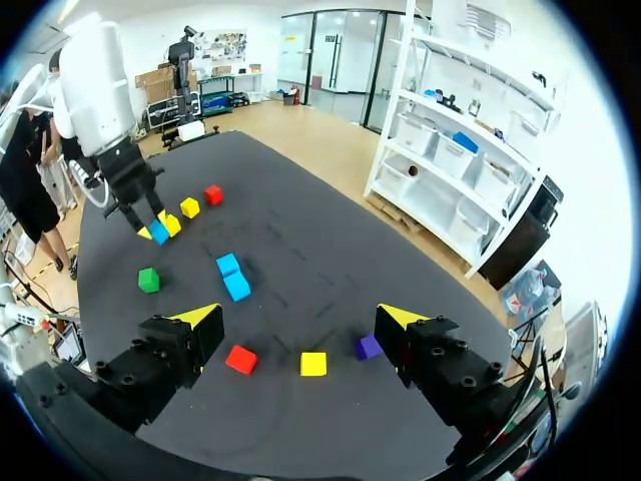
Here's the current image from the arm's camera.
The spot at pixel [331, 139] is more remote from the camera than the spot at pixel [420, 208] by 1.06 metres.
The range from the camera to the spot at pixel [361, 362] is 0.26 metres.
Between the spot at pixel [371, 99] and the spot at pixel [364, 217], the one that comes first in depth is the spot at pixel [364, 217].
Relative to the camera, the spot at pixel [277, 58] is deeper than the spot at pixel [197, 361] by 2.96 metres.
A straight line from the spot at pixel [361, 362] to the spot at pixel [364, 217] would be 0.31 metres long.
